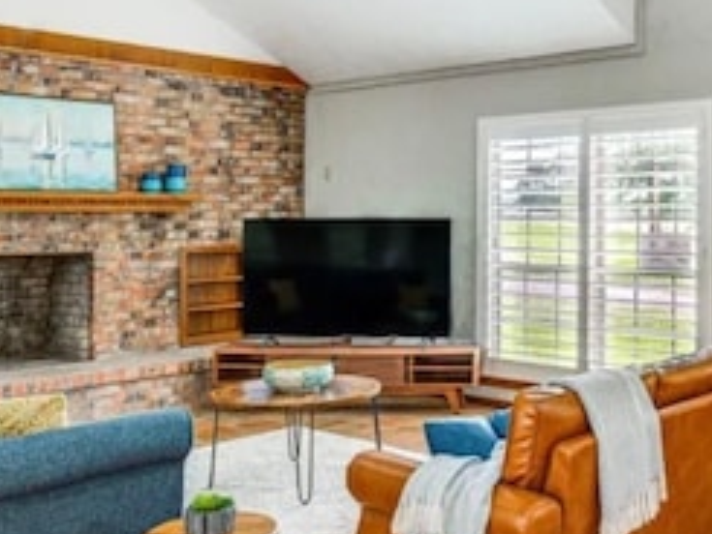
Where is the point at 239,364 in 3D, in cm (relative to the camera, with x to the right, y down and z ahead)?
(-77, 66, 784)

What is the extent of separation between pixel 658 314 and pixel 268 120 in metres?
3.67

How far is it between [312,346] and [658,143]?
2809 mm

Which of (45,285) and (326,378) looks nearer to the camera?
(326,378)

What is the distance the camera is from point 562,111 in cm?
698

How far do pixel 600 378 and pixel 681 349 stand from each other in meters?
3.05

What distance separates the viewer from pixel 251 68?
27.8 feet

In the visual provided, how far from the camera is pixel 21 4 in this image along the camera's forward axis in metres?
7.26

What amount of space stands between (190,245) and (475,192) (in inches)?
83.4

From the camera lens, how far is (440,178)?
312 inches

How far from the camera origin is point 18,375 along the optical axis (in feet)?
23.6

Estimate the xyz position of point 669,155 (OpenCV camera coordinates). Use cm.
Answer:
(189, -67, 636)

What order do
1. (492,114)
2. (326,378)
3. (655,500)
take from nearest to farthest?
(655,500), (326,378), (492,114)

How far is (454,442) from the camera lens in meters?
4.10

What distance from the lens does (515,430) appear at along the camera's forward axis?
3.32 meters

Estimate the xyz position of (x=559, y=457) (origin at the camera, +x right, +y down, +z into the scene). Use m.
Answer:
(0.61, 0.57, 3.26)

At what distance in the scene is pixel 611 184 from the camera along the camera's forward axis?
6.70 meters

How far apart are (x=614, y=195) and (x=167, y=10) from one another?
11.4ft

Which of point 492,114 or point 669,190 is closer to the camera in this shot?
point 669,190

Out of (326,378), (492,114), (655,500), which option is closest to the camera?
(655,500)

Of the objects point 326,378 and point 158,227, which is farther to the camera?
point 158,227

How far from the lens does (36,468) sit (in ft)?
11.8

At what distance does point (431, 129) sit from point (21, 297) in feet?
9.96
